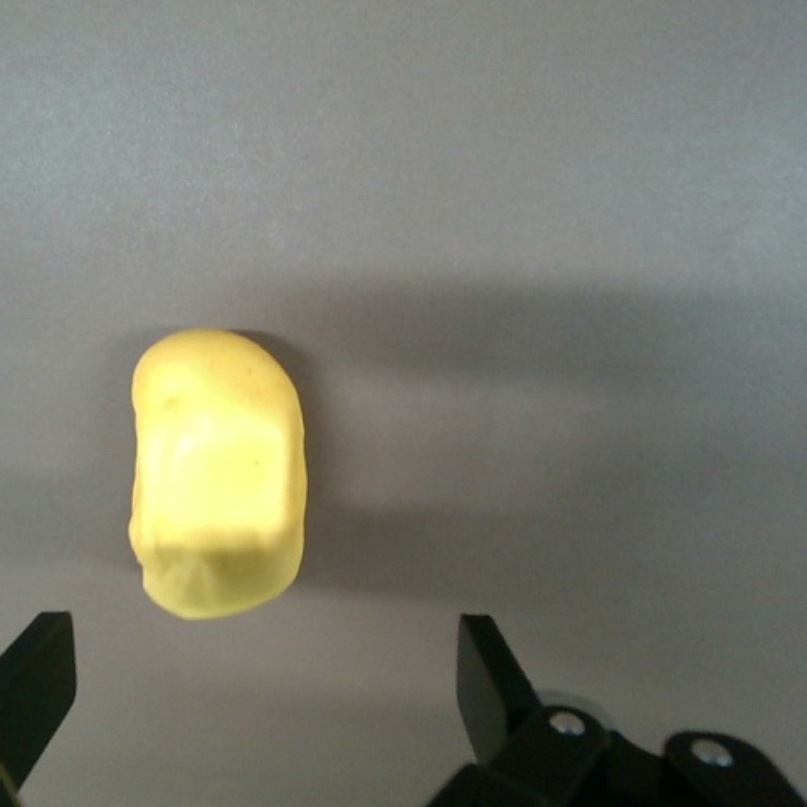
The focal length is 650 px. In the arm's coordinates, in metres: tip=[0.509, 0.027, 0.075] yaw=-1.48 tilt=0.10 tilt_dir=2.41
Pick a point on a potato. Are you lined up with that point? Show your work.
Potato: pixel (221, 473)
Spot straight below the gripper: (283, 594)
Error right in the image: about -0.016 m
Error up in the image: about 0.041 m
Image right, in the arm's axes = (cos(yaw), sin(yaw)) = (cos(-1.48), sin(-1.48)) = (0.091, -0.996)
Image up, in the arm's axes = (-sin(yaw), cos(yaw)) = (0.996, 0.091)
Move = error right * image right + error up * image up = -0.016 * (0.091, -0.996) + 0.041 * (0.996, 0.091) = (0.039, 0.020) m
New position = tip + move = (0.509, 0.027) + (0.039, 0.020) = (0.548, 0.047) m
Length of the move = sqrt(0.039^2 + 0.020^2) = 0.044 m
Lined up (within 0.02 m)? 0.044 >= 0.02, so no
